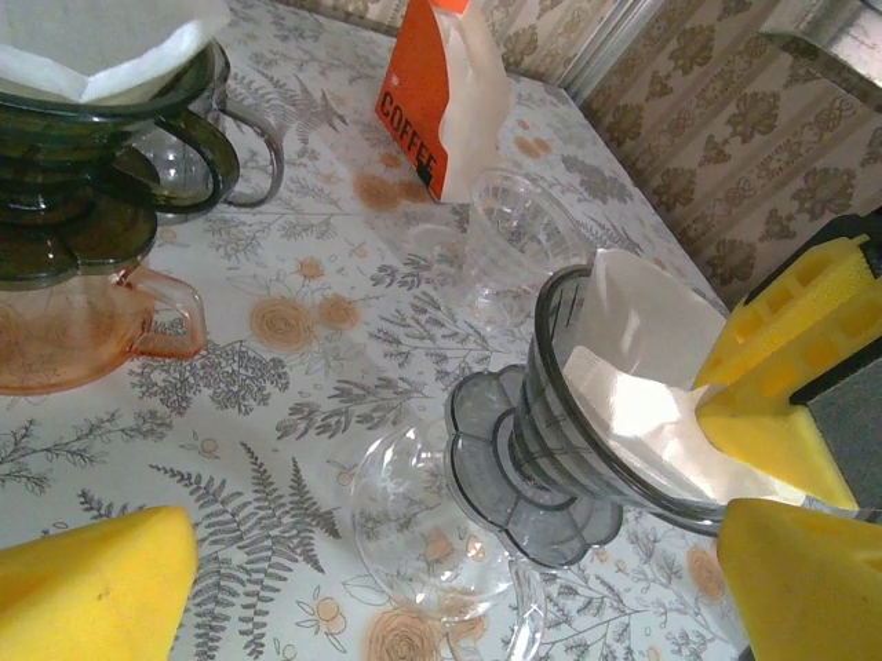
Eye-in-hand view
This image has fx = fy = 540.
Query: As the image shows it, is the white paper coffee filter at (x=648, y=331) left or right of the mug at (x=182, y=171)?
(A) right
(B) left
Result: A
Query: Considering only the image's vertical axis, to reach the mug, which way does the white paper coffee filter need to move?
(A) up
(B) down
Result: A
